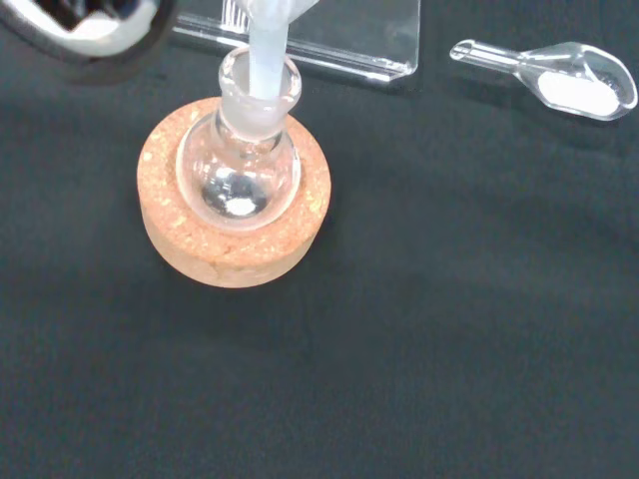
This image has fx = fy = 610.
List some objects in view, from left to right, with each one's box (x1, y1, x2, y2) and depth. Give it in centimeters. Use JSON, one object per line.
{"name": "cork ring stand", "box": [137, 98, 330, 287], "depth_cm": 23.3}
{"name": "clear plastic tray", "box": [174, 0, 420, 84], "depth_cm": 32.9}
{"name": "glass round-bottom flask", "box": [176, 48, 302, 232], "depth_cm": 23.0}
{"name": "glass weighing funnel", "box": [450, 40, 638, 121], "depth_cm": 33.9}

